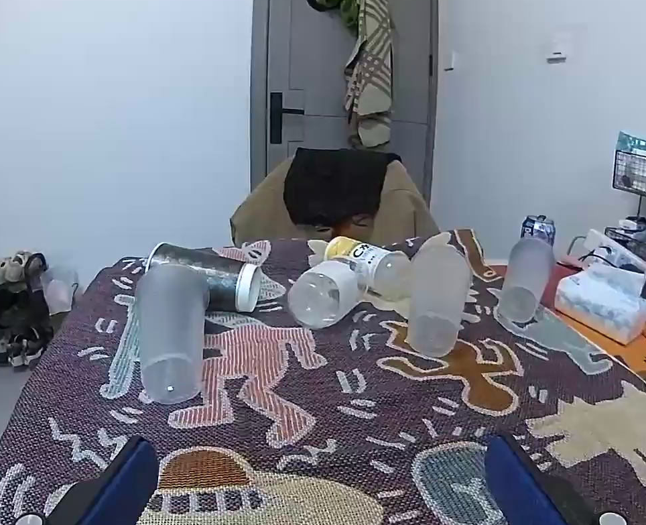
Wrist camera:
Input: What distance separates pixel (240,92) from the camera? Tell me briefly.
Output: The z-distance from the camera to pixel (240,92) is 171cm.
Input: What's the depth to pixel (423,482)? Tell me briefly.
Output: Pixel (423,482) sits 26cm from the camera.
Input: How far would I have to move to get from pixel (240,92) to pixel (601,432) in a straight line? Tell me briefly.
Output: The direct distance between pixel (240,92) and pixel (601,432) works out to 180cm.
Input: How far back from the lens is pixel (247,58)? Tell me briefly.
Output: Pixel (247,58) is at a depth of 167cm.
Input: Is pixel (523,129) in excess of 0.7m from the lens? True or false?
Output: True
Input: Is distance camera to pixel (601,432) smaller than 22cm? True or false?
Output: False
